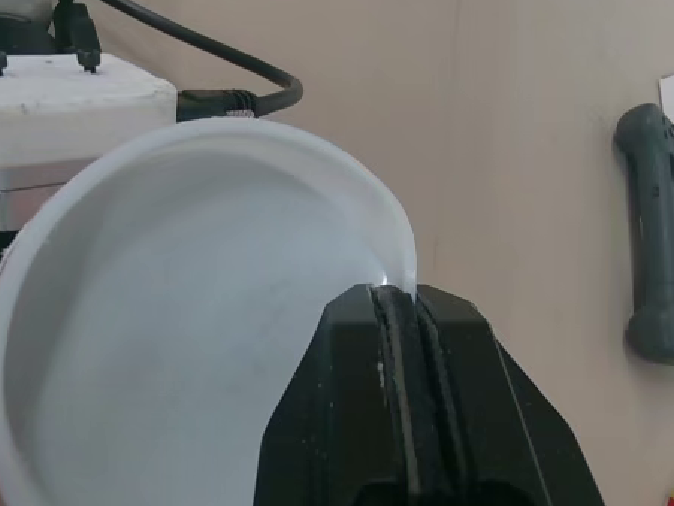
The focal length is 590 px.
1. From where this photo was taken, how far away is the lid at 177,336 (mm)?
Its depth is about 99 millimeters.
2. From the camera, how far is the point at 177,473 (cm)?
About 9 centimeters from the camera.
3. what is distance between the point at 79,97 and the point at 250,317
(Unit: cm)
Around 7 centimeters.
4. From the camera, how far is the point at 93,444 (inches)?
The depth is 3 inches.
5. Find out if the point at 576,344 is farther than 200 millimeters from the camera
Yes.
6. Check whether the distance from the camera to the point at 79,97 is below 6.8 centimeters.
No.
